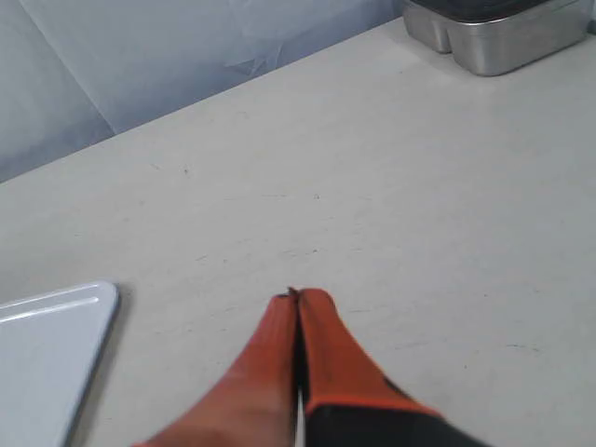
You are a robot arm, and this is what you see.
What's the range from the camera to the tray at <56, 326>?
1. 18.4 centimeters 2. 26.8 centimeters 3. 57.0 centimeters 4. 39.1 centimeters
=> 4
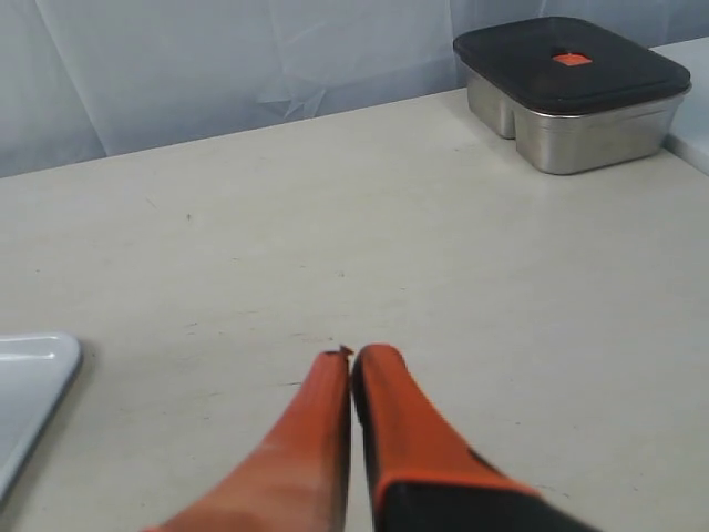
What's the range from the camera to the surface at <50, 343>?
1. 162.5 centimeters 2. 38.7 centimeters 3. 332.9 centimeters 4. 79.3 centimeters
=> 2
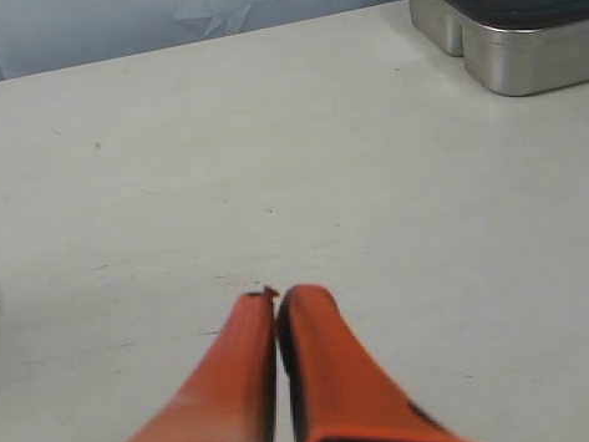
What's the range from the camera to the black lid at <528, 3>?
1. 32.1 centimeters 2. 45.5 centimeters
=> 2
